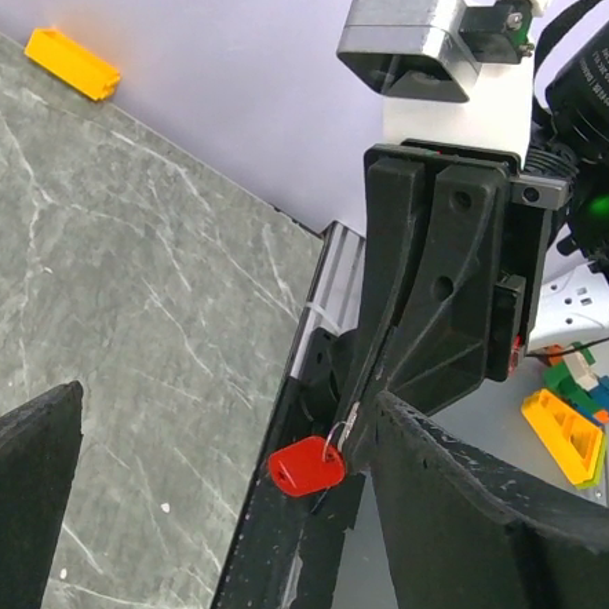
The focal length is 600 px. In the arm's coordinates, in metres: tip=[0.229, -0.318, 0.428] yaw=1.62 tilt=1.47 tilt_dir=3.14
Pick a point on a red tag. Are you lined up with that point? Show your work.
Red tag: at (307, 470)
Spot straight below the gripper: (5, 603)
Gap right in the picture ≈ 0.075 m
Gap up in the picture ≈ 0.019 m
Picture right, in the arm's axes = (cos(yaw), sin(yaw)) = (cos(1.62), sin(1.62)) = (-0.049, 0.999)
Picture up, in the arm's axes = (-sin(yaw), cos(yaw)) = (-0.999, -0.049)
Move = gap right · picture right + gap up · picture up = 0.075 · (-0.049, 0.999) + 0.019 · (-0.999, -0.049) = (-0.023, 0.074) m
Goal = tip + move = (0.229, -0.318) + (-0.023, 0.074) = (0.206, -0.244) m
Length of the move = √((-0.023)² + 0.074²) = 0.077 m
Lined up (within 0.02 m)? 0.077 ≥ 0.02, so no
